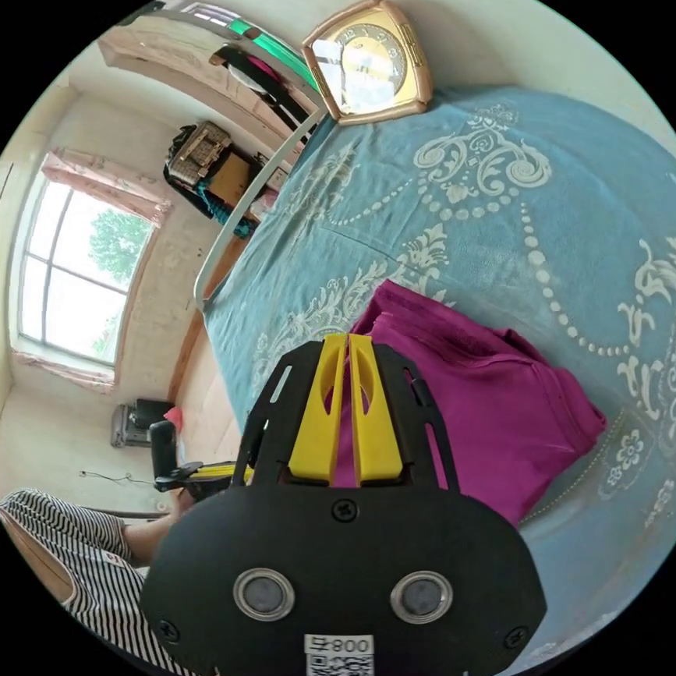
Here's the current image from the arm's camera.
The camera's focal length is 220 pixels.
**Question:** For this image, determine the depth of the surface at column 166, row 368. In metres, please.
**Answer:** 2.870 m

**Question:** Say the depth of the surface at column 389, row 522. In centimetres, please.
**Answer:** 4.0 cm

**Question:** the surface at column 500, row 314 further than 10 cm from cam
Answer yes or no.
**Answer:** yes

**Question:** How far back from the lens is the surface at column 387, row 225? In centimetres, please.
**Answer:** 33.4 cm

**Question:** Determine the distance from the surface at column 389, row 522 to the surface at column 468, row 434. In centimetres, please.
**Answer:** 18.2 cm

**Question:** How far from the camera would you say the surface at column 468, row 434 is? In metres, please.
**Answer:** 0.175 m

